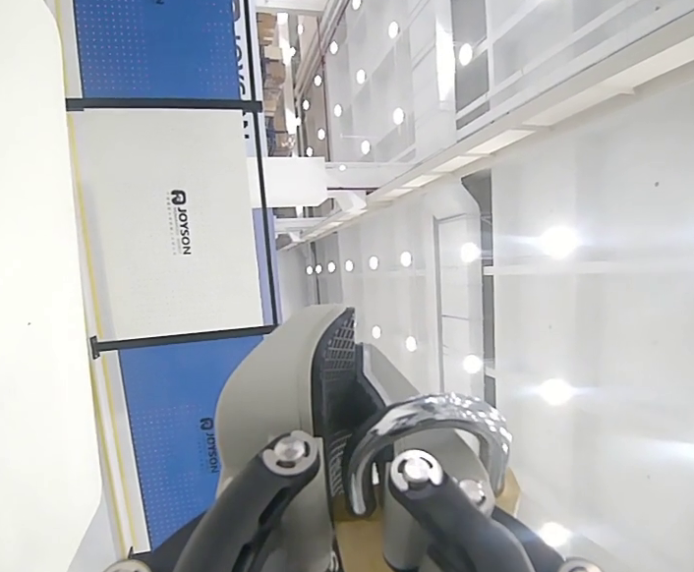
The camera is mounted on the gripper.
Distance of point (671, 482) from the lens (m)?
In camera coordinates, point (671, 482) has a depth of 3.38 meters.
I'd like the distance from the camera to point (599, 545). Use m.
The depth of point (599, 545) is 4.09 meters.
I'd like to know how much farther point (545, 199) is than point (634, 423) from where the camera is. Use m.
The depth offset of point (545, 199) relative to point (634, 423) is 0.86 meters.
